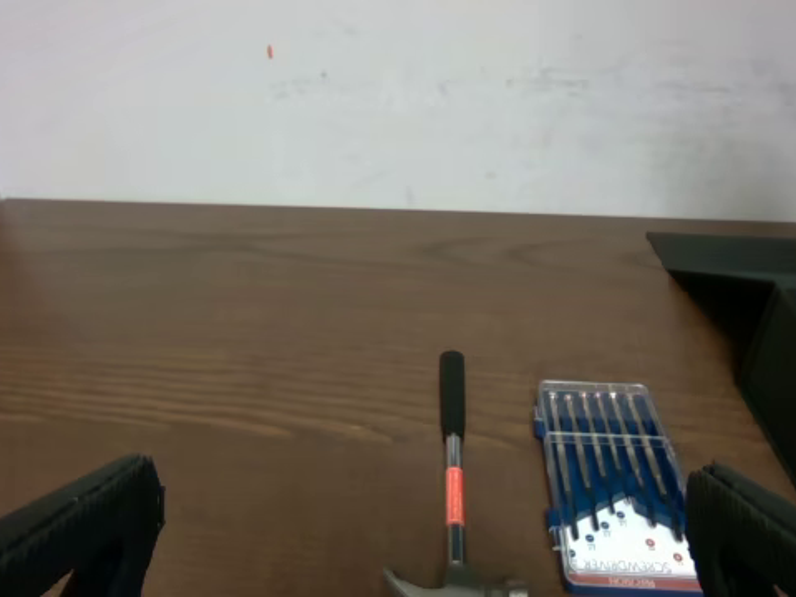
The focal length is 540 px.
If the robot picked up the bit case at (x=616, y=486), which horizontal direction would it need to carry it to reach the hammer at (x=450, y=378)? Left
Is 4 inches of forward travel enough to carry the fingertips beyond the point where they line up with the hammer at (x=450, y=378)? No
